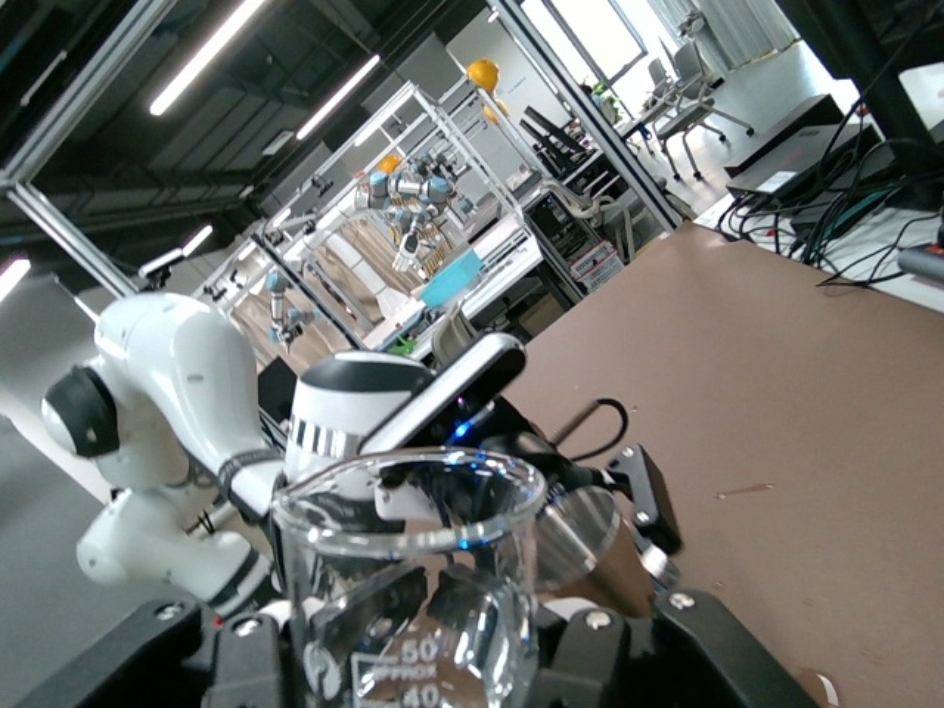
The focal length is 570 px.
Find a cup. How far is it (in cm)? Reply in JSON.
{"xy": [410, 564], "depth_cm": 9.6}
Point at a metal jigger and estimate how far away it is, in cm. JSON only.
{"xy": [587, 556], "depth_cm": 19.1}
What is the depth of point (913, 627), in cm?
37.2
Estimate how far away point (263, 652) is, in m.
0.102
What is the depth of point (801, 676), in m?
0.396
